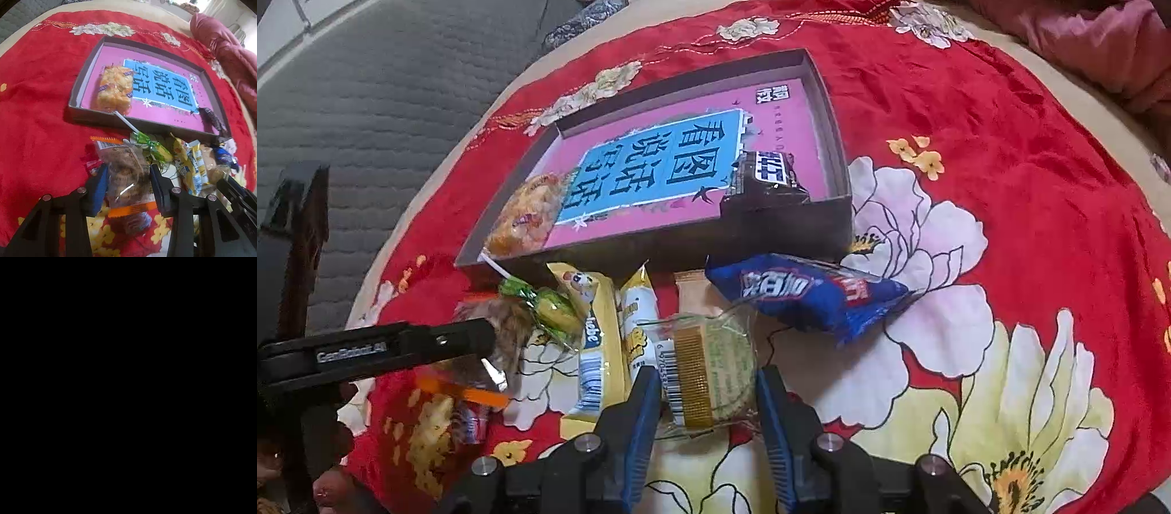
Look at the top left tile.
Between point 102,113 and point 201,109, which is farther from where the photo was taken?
point 201,109

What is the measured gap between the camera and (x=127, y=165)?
115mm

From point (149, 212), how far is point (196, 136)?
0.137m

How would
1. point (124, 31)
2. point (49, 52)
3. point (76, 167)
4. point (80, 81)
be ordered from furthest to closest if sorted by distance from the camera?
point (124, 31) → point (49, 52) → point (80, 81) → point (76, 167)

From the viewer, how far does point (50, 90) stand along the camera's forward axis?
6.26 inches

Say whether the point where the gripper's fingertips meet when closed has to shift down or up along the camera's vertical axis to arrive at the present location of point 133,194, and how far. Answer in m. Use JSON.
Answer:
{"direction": "down", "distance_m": 0.021}

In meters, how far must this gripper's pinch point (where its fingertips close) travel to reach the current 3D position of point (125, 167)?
0.015

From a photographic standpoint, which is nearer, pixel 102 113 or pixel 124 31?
pixel 102 113

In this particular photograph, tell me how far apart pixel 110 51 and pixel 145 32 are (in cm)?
20.5

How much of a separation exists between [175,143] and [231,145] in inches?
8.08

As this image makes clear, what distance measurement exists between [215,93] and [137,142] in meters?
0.264

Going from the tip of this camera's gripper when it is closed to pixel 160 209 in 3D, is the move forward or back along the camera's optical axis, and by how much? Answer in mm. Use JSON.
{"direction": "back", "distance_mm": 60}

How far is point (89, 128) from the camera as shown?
0.152 meters

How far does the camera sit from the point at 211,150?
18.0 cm

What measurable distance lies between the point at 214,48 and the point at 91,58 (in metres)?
0.782

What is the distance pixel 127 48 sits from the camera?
0.843 ft

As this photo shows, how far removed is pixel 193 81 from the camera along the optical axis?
278mm

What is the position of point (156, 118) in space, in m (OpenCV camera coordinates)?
(0.043, -0.016, 0.188)

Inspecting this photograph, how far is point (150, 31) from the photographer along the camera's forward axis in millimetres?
343

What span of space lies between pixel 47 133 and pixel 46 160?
3.6cm

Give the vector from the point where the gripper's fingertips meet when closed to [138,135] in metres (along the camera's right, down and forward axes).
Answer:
(0.009, -0.034, 0.013)

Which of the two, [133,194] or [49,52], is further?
[49,52]

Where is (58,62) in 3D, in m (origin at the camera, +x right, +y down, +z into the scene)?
(-0.138, -0.131, 0.185)

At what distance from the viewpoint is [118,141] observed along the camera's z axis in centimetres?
13.4

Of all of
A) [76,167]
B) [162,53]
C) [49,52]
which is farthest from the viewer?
[162,53]

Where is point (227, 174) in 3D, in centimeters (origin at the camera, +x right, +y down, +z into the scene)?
(15.5, 6.9, 13.4)

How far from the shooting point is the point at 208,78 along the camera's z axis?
271mm
